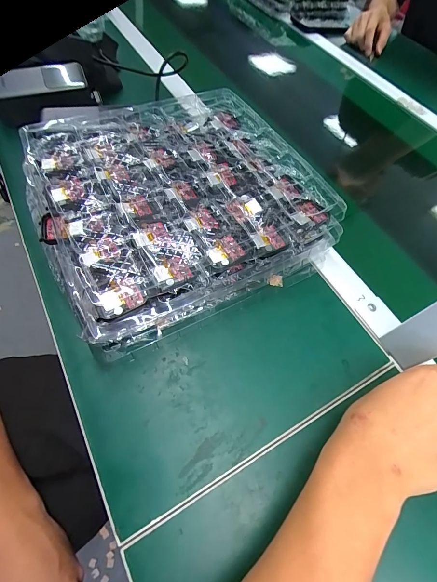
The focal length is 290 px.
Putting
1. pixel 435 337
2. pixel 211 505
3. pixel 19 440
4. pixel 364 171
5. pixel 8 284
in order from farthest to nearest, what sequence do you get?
pixel 8 284
pixel 364 171
pixel 19 440
pixel 435 337
pixel 211 505

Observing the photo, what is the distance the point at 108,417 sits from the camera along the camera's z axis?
0.852ft

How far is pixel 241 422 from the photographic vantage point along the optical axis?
269 millimetres

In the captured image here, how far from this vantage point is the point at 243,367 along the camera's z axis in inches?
11.69

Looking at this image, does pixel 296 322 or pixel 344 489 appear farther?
pixel 296 322

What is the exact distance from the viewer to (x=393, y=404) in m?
0.231

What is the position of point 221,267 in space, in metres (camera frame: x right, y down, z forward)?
(0.003, -0.023, 0.283)

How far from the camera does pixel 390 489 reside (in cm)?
20.3

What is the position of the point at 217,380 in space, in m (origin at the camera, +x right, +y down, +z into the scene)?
(-0.001, 0.088, 0.286)

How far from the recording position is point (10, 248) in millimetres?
1108

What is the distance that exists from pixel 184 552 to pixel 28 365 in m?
0.298

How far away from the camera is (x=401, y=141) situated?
2.691 ft

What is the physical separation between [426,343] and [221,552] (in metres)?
0.247

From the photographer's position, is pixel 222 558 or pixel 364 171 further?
pixel 364 171

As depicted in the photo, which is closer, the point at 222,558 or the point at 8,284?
the point at 222,558

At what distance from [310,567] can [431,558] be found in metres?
0.128

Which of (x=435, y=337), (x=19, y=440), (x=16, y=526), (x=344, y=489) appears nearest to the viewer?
(x=344, y=489)

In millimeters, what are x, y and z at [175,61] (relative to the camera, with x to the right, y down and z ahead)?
(-68, -365, 464)

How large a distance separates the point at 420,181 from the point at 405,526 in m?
1.057

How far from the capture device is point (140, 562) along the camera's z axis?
214 millimetres

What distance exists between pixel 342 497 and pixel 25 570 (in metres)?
0.302

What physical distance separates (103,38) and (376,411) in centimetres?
71.8

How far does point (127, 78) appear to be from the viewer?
0.509 metres
